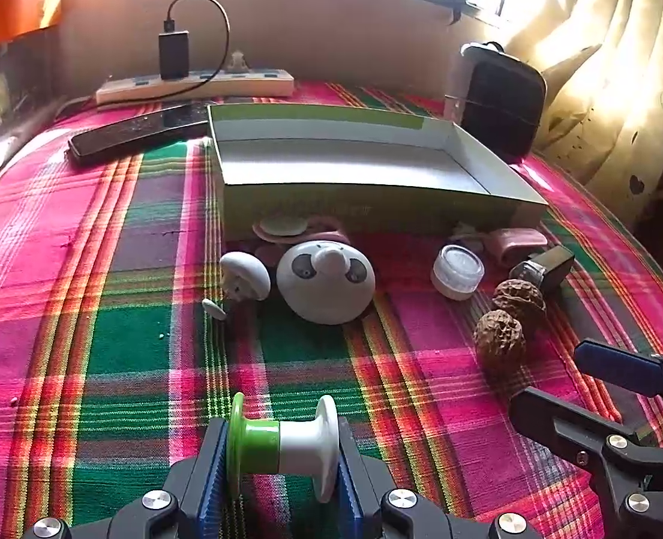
depth of the point at (403, 246)
~22.0 centimetres
Which of the point at (537, 499) and the point at (474, 50) is at the front, depth-wise?
the point at (537, 499)
The point at (554, 518) or the point at (267, 218): which one is nearer the camera?
the point at (554, 518)
Along the viewing direction, how far away is the point at (572, 401)?
~15.8 centimetres
Tell me if the point at (80, 275) is beyond 7 centimetres from the camera. Reply YES or NO.
YES
